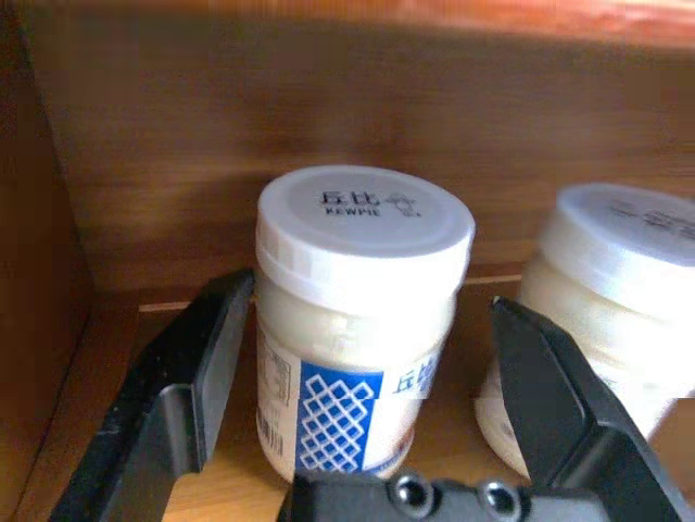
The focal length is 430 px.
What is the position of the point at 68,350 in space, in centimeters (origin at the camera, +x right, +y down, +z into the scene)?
(-11.5, 3.7, 17.5)

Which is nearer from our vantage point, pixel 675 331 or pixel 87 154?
pixel 675 331

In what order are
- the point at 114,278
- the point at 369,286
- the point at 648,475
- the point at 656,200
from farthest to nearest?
the point at 114,278 > the point at 656,200 > the point at 369,286 > the point at 648,475

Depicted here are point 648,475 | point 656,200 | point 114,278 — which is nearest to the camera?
point 648,475

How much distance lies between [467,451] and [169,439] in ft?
0.392

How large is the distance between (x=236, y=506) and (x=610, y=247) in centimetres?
13.7

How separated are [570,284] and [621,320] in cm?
1.6

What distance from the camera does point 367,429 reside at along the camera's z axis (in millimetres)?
123

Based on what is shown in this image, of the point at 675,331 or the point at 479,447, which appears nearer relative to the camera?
the point at 675,331

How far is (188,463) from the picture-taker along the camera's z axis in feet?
0.248

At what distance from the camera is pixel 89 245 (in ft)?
0.638

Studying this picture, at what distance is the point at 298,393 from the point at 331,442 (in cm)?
1.9

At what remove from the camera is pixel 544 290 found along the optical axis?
13.7cm

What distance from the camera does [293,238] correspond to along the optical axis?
0.099 m

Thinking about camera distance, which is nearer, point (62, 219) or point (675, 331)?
point (675, 331)

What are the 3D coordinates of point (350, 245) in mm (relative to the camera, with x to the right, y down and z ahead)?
(1, -4, 98)

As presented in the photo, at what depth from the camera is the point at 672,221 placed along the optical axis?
0.420ft

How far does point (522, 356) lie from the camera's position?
97mm

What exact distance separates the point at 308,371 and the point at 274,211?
0.141 feet

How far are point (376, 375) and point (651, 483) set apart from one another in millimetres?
61

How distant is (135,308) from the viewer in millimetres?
211

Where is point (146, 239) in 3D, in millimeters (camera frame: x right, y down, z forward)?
(-95, -11, 201)

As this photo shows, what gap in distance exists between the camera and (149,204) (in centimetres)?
19.2
